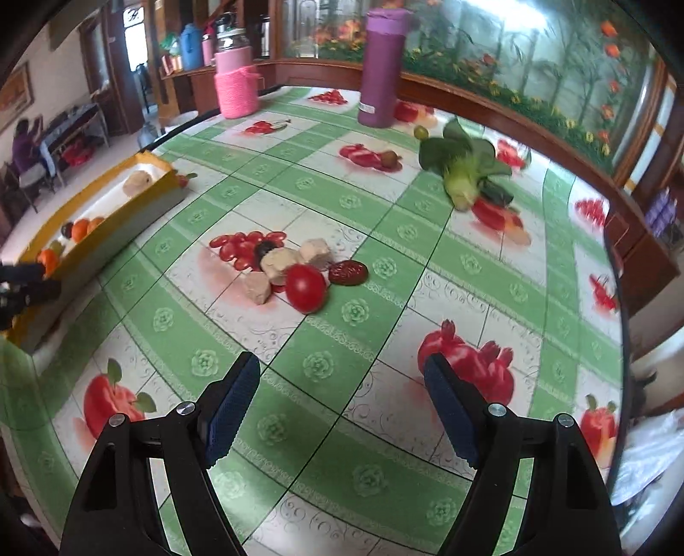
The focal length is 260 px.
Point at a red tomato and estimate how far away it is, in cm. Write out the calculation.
Location: (305, 282)
Opposite edges: (305, 313), (306, 265)
Size in the image = √((306 - 305)² + (313 - 265)²) = 48 px
True size ≈ 3.3 cm
Depth = focal length × true size / size in the image = 260 × 3.3 / 48 = 17.9 cm
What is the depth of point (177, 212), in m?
0.247
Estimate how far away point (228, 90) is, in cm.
34.9
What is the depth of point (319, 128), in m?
0.370
